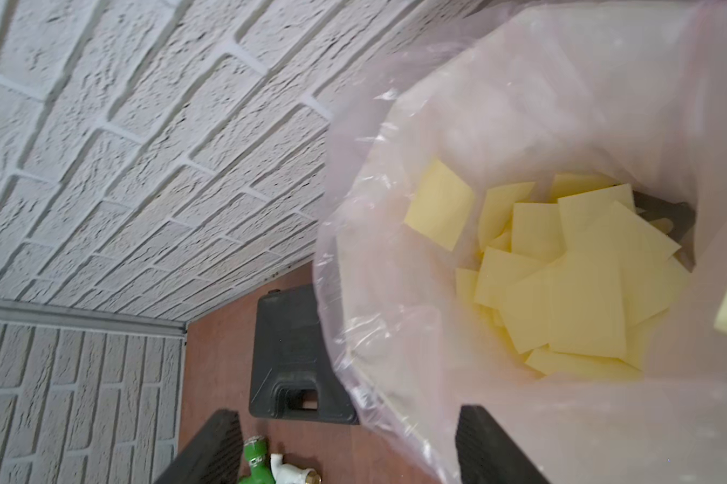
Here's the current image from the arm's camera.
**Question:** how far is the pale yellow square sticky note @ 539,243 off the gripper centerline, left or right in cm? Answer in a sentence.
**Answer:** The lateral offset of the pale yellow square sticky note @ 539,243 from the gripper fingertips is 15.9 cm right.

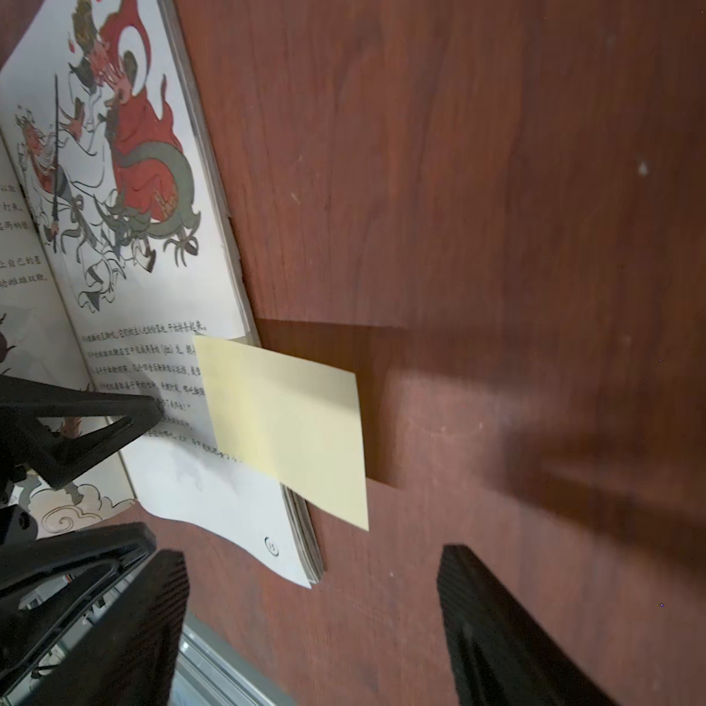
**Question:** how far is the pale yellow sticky note @ 285,413 off the gripper centerline, left or right in cm? Answer in a sentence.
**Answer:** The lateral offset of the pale yellow sticky note @ 285,413 from the gripper fingertips is 1.3 cm left.

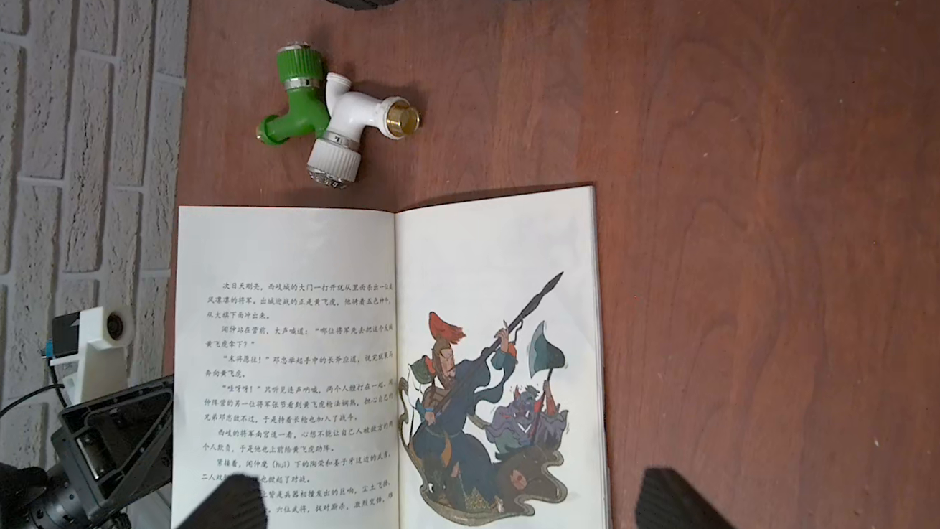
**Question:** how far is the green tap @ 297,59 off the gripper centerline, left or right in cm? Answer in a sentence.
**Answer:** The lateral offset of the green tap @ 297,59 from the gripper fingertips is 13.9 cm left.

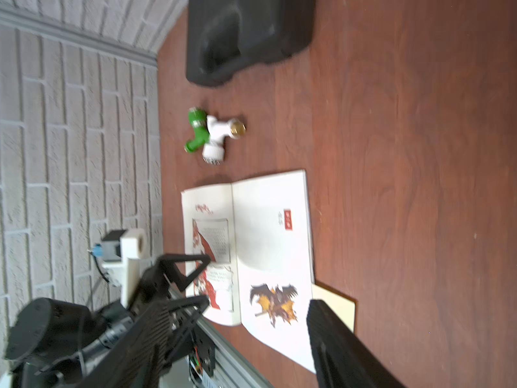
**Question:** how far is the pale yellow sticky note @ 338,303 off the gripper centerline, left or right in cm? Answer in a sentence.
**Answer:** The lateral offset of the pale yellow sticky note @ 338,303 from the gripper fingertips is 11.0 cm right.

